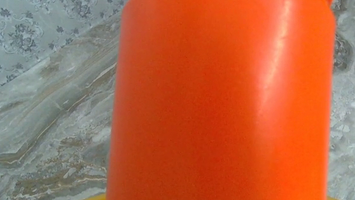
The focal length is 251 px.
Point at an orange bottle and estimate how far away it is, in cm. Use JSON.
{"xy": [216, 112], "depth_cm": 4.7}
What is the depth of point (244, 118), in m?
0.047
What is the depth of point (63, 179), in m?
0.297
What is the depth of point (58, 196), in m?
0.285
